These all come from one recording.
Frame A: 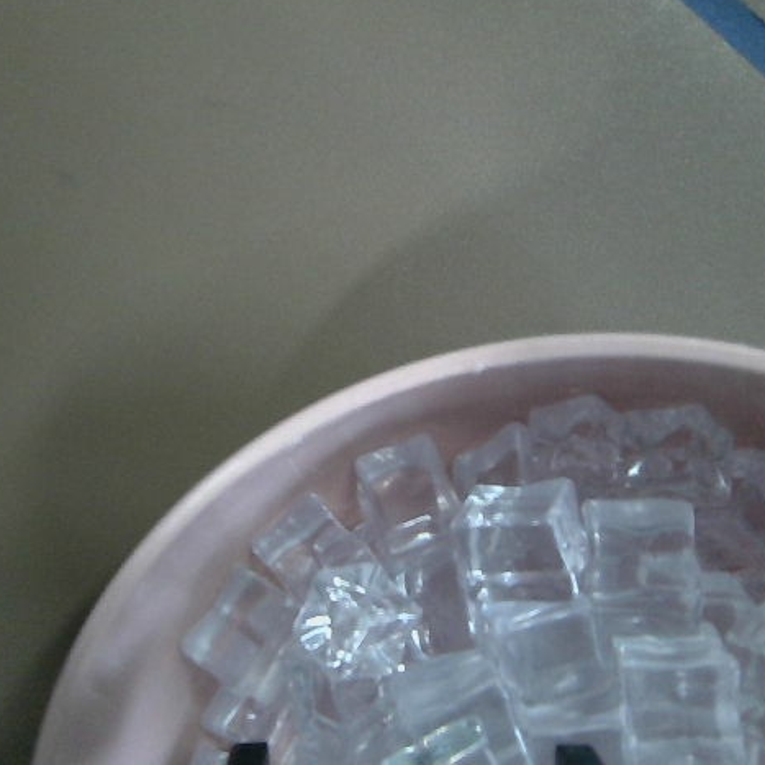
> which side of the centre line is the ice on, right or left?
right
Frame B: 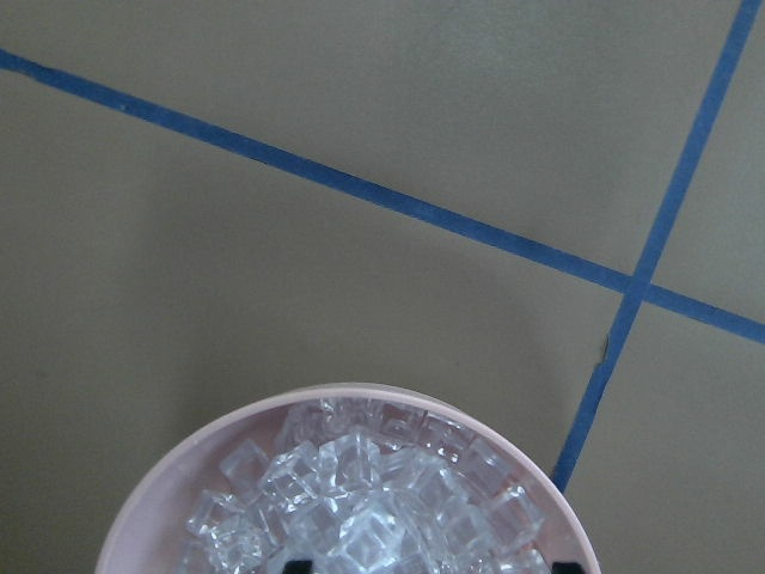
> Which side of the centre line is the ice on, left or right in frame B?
left
